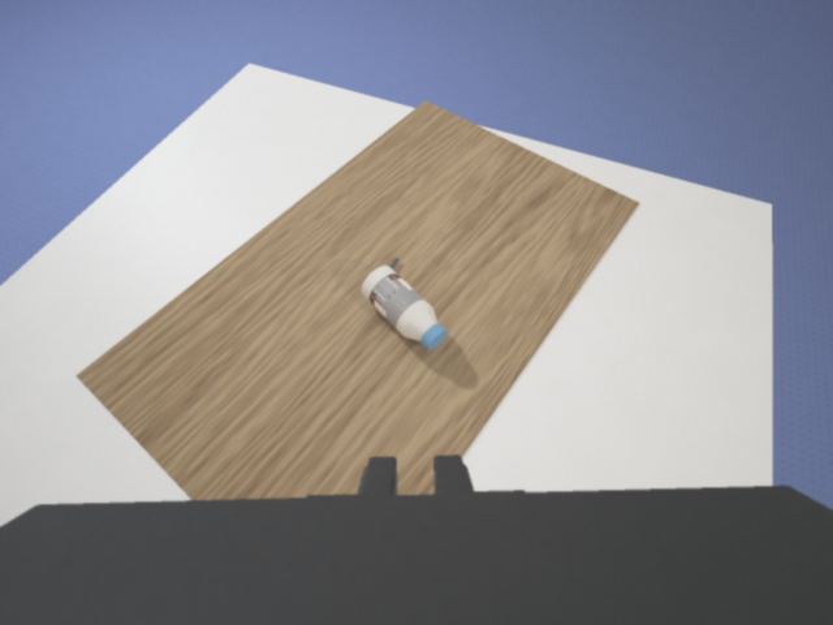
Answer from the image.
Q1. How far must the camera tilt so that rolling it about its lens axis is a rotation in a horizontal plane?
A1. 30 deg

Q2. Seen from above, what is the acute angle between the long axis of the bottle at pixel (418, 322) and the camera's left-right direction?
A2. 48 deg

